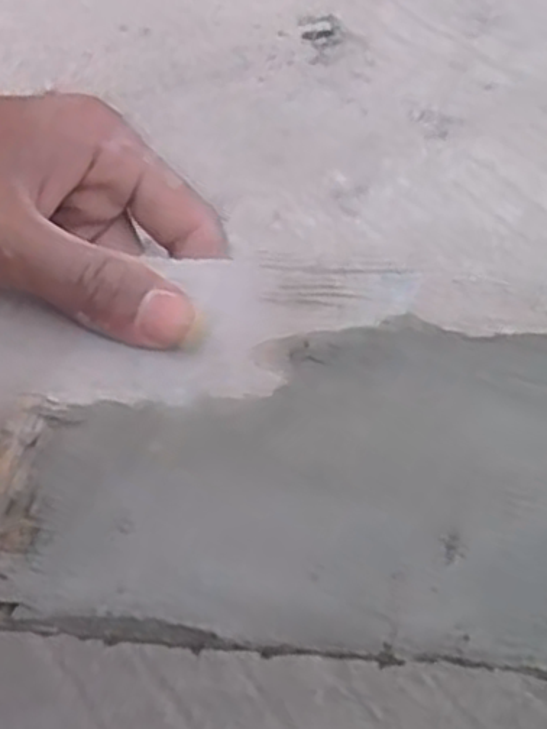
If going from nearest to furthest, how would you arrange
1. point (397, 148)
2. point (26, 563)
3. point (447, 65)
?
point (26, 563) → point (397, 148) → point (447, 65)

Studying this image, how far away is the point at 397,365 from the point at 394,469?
31 mm

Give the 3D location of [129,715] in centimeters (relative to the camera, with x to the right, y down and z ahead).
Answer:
(-5.1, 11.9, 36.3)

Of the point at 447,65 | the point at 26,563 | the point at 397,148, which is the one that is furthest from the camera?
the point at 447,65

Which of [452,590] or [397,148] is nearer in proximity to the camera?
[452,590]

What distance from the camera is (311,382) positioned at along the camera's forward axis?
0.28 meters

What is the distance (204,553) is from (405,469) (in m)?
0.06

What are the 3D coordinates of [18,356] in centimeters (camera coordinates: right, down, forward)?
(-7.3, -0.3, 27.7)

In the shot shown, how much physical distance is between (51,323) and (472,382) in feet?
0.40

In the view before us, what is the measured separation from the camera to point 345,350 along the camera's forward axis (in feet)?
0.95

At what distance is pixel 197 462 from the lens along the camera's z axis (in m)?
0.27

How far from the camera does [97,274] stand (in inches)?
10.58

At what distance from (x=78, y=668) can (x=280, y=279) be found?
169 mm

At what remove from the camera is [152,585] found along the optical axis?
0.26 m

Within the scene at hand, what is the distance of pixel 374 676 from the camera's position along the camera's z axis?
1.202 feet

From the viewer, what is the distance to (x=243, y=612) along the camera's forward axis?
0.843ft

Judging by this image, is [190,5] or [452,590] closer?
[452,590]

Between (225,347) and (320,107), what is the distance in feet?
1.14

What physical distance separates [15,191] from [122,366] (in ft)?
0.19

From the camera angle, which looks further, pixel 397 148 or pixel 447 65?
pixel 447 65

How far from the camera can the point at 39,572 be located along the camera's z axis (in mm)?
253

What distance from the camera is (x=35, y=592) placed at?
251 mm

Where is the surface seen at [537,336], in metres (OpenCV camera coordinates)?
(0.079, -0.010, 0.298)
